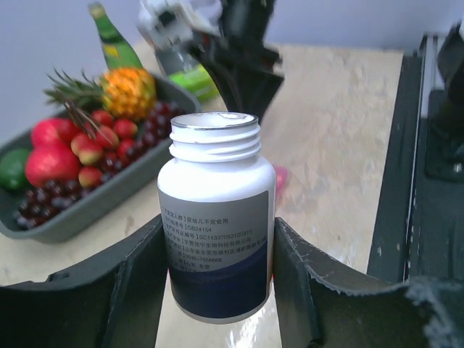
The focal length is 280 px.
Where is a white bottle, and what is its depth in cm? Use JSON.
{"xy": [216, 185], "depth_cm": 10.2}
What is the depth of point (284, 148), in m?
0.470
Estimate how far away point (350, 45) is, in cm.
66.7
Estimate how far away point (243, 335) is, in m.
0.308
